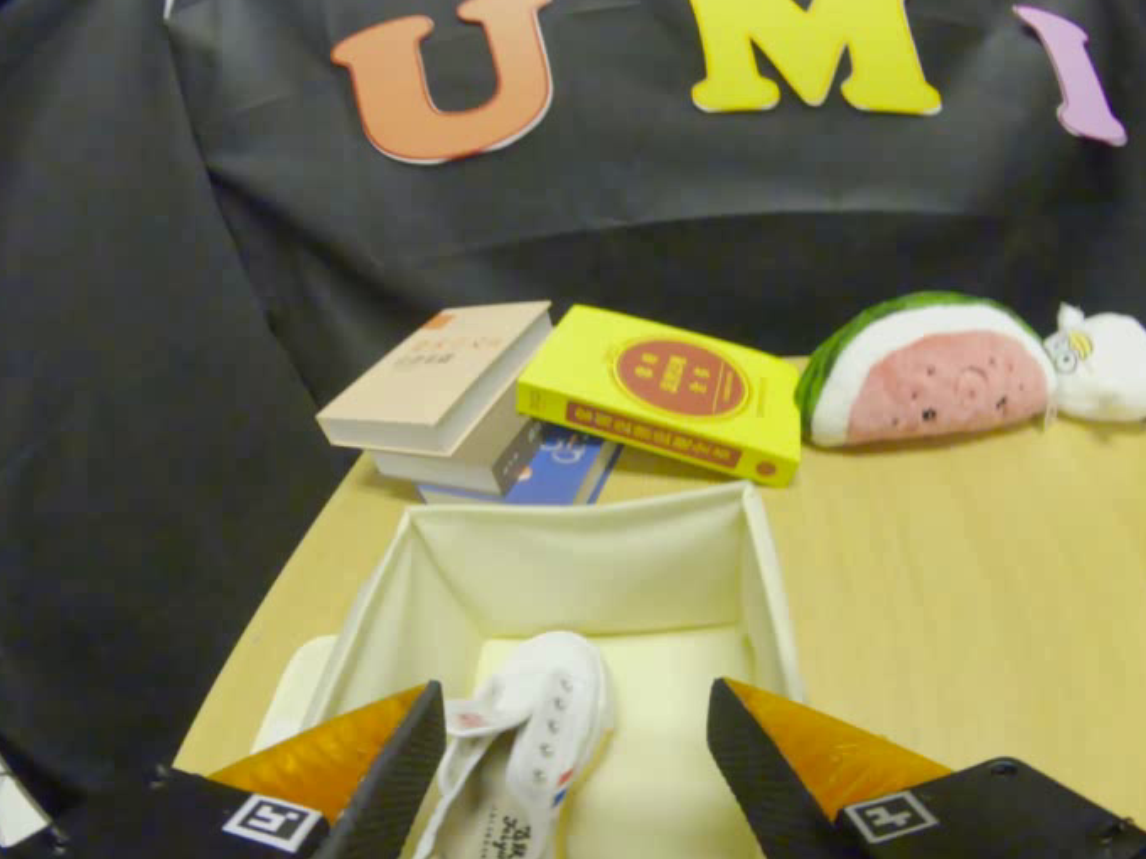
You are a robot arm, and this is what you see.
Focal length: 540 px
Q1. How long is the yellow box at (629, 379) in reality in centimetres? Reply in plain English.
A1. In the real world, the longest dimension of the yellow box at (629, 379) is about 26.4 centimetres.

Q2. Which lies at the greater depth: the storage box at (644, 573) or the watermelon-slice plush at (936, 366)? Reply in plain English.
A2. As for the storage box at (644, 573) and the watermelon-slice plush at (936, 366), the farther away is the watermelon-slice plush.

